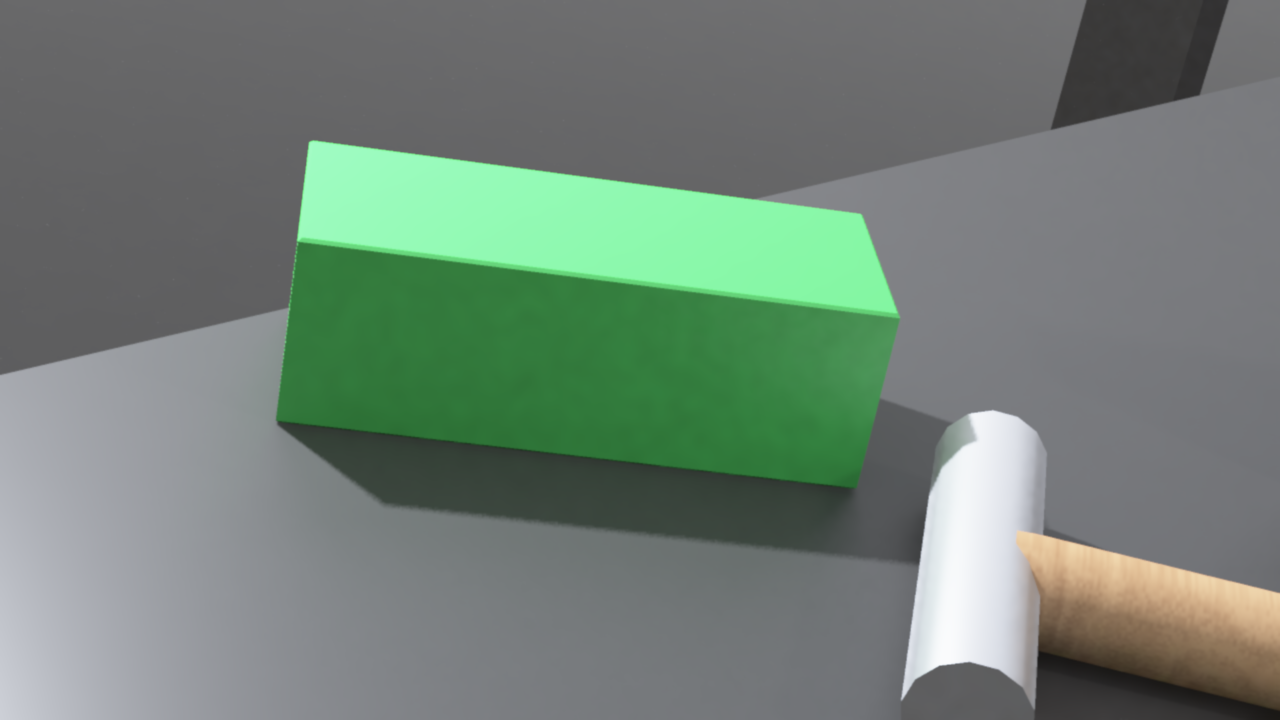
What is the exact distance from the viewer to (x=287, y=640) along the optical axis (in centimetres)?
48.3

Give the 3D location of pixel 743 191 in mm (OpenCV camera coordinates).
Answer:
(112, -183, 2596)

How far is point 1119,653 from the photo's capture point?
0.52 metres

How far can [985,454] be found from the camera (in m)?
0.55

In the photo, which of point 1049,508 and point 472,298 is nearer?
point 472,298

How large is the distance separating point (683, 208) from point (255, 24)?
7.417 ft

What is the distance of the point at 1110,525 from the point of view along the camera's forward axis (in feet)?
1.92

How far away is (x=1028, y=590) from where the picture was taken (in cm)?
50.5

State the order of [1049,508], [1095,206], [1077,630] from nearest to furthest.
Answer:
[1077,630], [1049,508], [1095,206]

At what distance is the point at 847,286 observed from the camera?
56.4 cm

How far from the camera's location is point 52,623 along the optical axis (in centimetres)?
47.4

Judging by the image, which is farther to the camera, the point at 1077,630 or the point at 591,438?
the point at 591,438

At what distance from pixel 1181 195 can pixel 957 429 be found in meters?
0.26

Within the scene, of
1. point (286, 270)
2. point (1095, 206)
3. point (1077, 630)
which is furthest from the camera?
point (286, 270)

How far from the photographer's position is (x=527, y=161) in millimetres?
2563

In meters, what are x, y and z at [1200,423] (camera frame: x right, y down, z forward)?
(0.150, 0.017, 0.643)

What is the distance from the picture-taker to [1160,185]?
0.79 metres

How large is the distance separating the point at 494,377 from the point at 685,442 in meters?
0.05

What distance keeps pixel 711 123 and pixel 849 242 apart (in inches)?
85.86

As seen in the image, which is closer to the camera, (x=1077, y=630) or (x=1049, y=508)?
(x=1077, y=630)

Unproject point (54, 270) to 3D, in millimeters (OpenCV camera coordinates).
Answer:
(-527, -81, 2156)

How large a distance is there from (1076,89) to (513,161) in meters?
0.59

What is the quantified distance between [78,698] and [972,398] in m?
0.27
